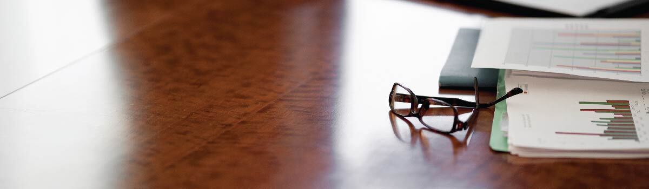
I'm curious how long the eyeglasses is. Round it. Reply in plain English. About 6in.
need distance the eyeglasses at <437, 107> to the dark green notebook at <463, 64>
Round it. Reply in plain English. I get 5in.
